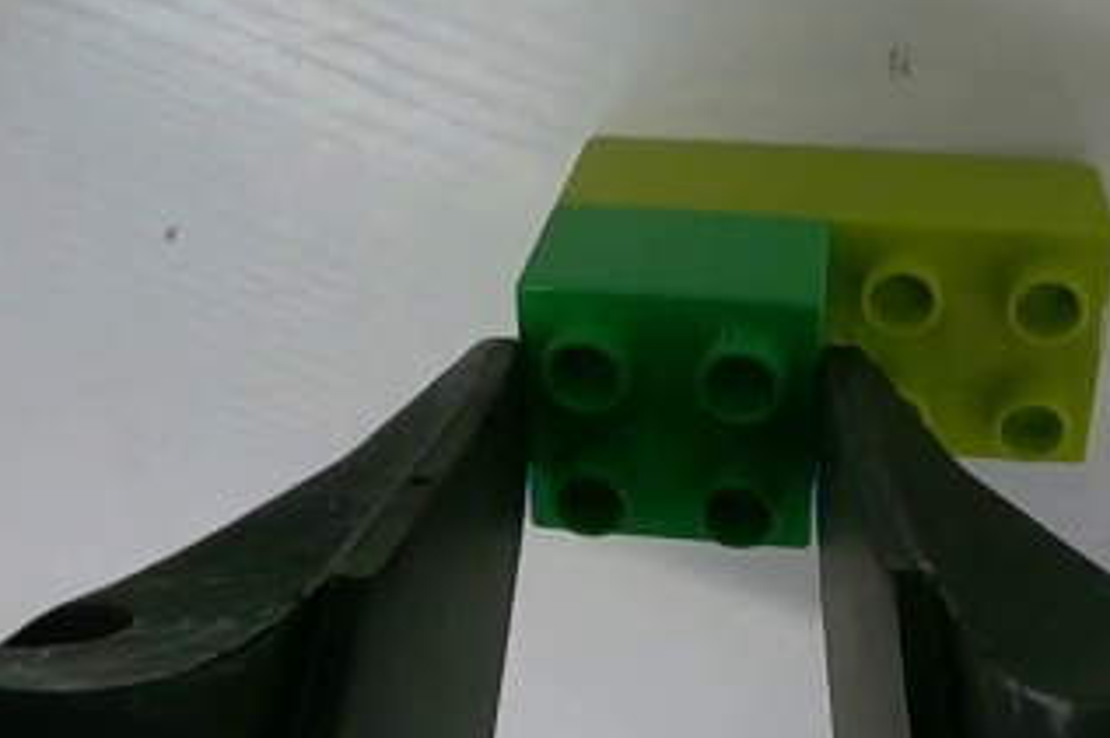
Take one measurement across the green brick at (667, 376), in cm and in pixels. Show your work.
Actual size ≈ 3.5 cm
Opposite edges: (656, 536), (679, 211)
Apparent size = √((679 − 656)² + (536 − 211)²) = 326 px
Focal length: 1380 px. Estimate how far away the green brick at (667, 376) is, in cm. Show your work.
Distance = focal length × actual size ÷ apparent size = 1380 × 3.5 ÷ 326 = 14.8 cm
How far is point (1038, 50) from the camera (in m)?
0.164
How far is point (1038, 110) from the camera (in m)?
0.168
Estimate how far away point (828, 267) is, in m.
0.144
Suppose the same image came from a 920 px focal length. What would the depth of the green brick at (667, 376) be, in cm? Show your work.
Distance = focal length × actual size ÷ apparent size = 920 × 3.5 ÷ 326 = 9.9 cm
